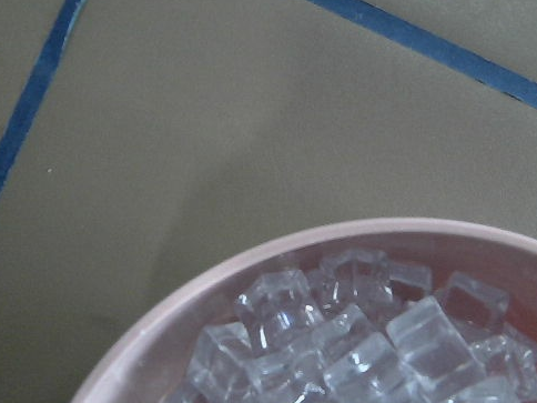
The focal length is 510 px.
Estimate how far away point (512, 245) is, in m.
0.13
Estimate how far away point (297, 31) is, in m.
0.23
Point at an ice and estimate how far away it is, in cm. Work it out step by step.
Location: (429, 344)
Opposite edges: (409, 365), (459, 334)
Span in pixels = √((459 − 409)² + (365 − 334)²) = 59 px
True span ≈ 1.9 cm
Distance = focal length × true span ÷ span in pixels = 510 × 1.9 ÷ 59 = 16.4 cm
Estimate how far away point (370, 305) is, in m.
0.18
